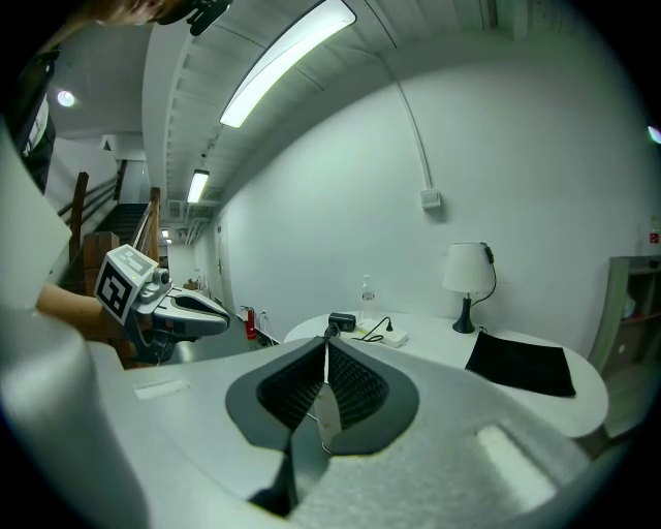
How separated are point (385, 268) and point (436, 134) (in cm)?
74.8

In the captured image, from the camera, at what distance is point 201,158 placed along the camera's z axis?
1565 mm

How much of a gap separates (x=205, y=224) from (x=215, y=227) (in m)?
1.279

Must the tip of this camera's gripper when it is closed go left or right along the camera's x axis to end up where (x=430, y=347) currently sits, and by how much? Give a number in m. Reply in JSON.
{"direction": "right", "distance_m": 0.362}

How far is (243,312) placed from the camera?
1945mm

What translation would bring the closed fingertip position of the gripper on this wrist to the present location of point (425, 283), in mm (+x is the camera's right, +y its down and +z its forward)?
(478, 57, 592)

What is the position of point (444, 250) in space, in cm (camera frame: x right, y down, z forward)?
(53.1, -4.9, 62.7)

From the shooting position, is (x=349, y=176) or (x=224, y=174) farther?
(x=224, y=174)

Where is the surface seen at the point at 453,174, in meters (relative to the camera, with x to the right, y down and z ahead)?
(0.570, -0.400, 0.550)

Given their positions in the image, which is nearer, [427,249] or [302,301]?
[427,249]

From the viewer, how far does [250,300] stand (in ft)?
6.769

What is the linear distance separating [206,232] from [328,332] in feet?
16.553

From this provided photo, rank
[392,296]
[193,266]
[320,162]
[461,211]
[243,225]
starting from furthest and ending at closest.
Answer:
[193,266] > [243,225] > [320,162] > [392,296] > [461,211]

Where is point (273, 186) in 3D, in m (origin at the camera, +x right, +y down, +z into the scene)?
(-0.568, -0.755, 1.444)

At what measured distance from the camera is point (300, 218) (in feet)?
4.008

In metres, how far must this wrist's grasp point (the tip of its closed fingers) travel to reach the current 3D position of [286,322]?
1.578

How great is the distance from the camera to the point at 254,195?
171.9 centimetres

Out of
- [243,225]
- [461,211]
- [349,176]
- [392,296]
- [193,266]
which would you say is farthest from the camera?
[193,266]

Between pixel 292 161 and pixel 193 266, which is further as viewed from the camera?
pixel 193 266

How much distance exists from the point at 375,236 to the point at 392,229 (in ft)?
0.342

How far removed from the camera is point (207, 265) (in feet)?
13.558

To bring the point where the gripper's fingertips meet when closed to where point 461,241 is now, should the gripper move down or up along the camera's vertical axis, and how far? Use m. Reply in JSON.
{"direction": "up", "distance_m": 0.143}

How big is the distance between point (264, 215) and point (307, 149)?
81.3cm

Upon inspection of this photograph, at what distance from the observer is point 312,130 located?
104.9cm

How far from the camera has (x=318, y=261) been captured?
113.7 cm

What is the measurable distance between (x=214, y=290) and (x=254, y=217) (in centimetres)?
344.8

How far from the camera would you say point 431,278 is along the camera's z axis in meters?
0.678
